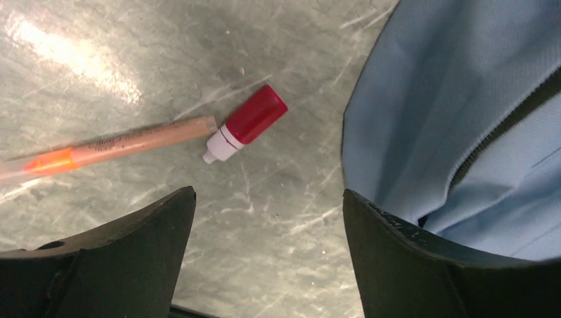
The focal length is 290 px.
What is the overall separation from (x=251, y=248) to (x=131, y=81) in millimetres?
157

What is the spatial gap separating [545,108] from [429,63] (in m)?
0.063

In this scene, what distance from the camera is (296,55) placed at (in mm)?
169

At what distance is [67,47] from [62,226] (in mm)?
116

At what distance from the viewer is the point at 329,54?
0.572ft

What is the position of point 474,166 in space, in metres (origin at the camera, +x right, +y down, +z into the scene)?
(0.084, 0.003, 0.123)

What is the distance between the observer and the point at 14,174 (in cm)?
15.6

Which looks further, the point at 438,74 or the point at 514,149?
the point at 438,74

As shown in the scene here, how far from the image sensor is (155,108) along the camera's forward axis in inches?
6.43

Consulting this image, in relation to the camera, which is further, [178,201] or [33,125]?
[33,125]

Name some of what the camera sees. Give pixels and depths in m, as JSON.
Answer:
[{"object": "red-capped bottle", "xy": [245, 122], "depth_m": 0.163}, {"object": "pen", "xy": [112, 146], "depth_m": 0.158}]

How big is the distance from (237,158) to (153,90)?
6.6 centimetres

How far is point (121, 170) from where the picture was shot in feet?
0.578

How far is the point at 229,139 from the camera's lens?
0.546 ft

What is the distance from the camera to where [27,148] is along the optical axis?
15.6cm

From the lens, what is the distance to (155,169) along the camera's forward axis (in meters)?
0.182

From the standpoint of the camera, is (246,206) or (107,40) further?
(246,206)

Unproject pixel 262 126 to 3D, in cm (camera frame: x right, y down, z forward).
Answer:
(-1.0, -2.0, 16.6)
